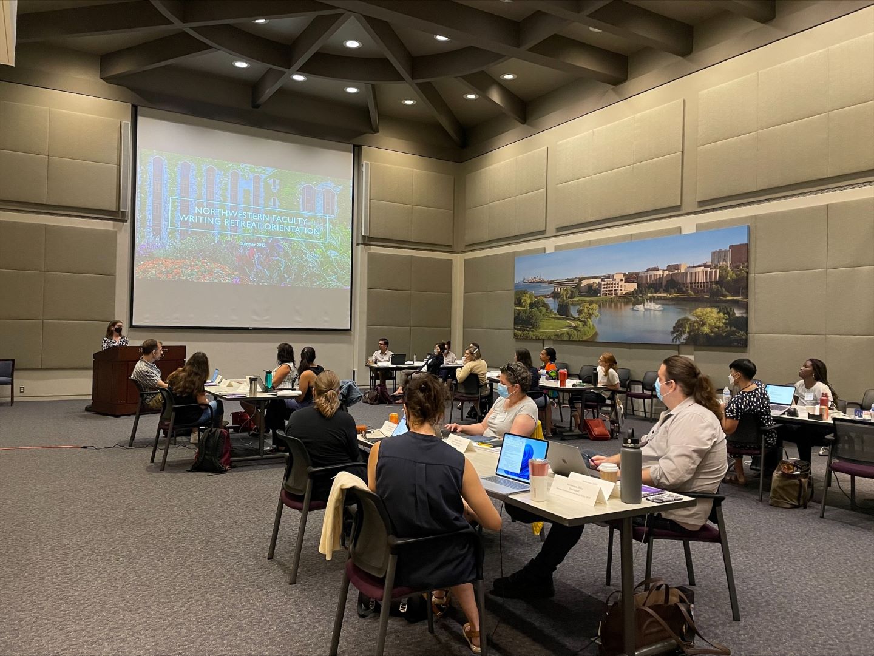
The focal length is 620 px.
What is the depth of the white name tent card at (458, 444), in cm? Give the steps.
Opposite edges: (447, 437), (474, 450)
True size parallel to the image plane: about 17.7 cm
Size in the image = sqrt((474 - 447)^2 + (450 - 437)^2) = 30 px
Distance = focal length * true size / size in the image = 620 * 17.7 / 30 = 365.8 cm
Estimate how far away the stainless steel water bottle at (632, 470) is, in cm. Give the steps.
Opposite edges: (631, 428), (631, 503)
True size parallel to the image plane: about 31.1 cm
Size in the image = 503 - 428 = 75 px
Distance = focal length * true size / size in the image = 620 * 31.1 / 75 = 257.1 cm
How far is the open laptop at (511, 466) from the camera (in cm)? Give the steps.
Opposite edges: (531, 438), (503, 493)
True size parallel to the image plane: about 29.7 cm
Size in the image = sqrt((531 - 503)^2 + (493 - 438)^2) = 62 px
Distance = focal length * true size / size in the image = 620 * 29.7 / 62 = 297.0 cm
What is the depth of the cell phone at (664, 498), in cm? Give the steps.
Opposite edges: (646, 500), (683, 495)
True size parallel to the image plane: about 16.3 cm
Size in the image = sqrt((683 - 646)^2 + (500 - 495)^2) = 37 px
Distance = focal length * true size / size in the image = 620 * 16.3 / 37 = 273.1 cm
